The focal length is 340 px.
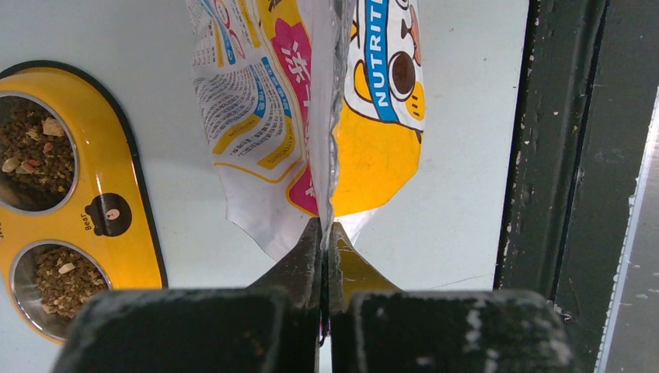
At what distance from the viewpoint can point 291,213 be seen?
0.155m

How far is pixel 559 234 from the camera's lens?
36.4cm

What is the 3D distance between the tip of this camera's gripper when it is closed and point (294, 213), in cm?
1.6

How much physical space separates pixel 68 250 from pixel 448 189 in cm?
47.3

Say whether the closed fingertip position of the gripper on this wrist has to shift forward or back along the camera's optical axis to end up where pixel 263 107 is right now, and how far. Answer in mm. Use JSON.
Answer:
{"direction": "forward", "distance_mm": 44}

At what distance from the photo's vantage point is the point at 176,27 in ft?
1.201

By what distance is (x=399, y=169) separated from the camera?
6.98 inches

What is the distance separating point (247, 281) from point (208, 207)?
0.345ft

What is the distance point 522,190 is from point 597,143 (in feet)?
0.277

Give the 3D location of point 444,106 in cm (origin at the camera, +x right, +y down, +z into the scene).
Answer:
(11.9, -8.5, 35.2)

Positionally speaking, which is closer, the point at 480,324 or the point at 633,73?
the point at 480,324

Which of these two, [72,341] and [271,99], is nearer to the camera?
[72,341]

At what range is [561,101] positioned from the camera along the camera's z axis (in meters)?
0.336

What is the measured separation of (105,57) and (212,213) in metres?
0.218

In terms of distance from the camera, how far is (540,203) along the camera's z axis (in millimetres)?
360

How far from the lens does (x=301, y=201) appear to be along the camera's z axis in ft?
0.500

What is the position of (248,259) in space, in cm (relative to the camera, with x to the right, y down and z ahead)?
(-10.4, 9.1, 41.5)

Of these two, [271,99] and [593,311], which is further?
[593,311]

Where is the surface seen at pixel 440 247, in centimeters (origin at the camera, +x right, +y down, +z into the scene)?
(12.5, 7.0, 38.5)

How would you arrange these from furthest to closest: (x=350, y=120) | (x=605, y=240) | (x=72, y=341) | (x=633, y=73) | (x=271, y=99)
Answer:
1. (x=605, y=240)
2. (x=633, y=73)
3. (x=271, y=99)
4. (x=350, y=120)
5. (x=72, y=341)

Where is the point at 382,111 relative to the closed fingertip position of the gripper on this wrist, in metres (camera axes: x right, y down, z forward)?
(0.029, -0.057, 0.025)

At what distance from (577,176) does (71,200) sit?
1.816 ft

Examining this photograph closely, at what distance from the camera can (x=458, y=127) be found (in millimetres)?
355

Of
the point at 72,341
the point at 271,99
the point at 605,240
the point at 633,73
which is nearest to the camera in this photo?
the point at 72,341

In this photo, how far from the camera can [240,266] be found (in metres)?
0.419

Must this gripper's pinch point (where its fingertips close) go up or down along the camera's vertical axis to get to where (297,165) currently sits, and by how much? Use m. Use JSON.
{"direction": "up", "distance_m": 0.028}

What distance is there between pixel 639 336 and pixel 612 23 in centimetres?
34.2
